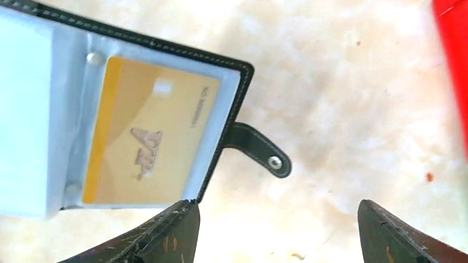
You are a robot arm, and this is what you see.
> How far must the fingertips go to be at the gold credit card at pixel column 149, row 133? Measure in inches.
3.1
